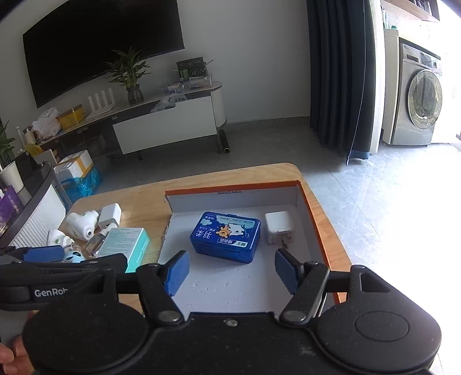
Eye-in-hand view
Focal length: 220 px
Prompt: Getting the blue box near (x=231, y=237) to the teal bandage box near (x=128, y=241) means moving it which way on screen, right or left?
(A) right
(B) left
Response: (B) left

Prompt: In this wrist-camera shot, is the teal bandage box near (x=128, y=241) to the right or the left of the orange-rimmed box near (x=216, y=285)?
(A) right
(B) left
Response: (B) left

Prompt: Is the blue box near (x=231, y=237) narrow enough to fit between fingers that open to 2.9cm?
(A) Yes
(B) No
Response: (B) No

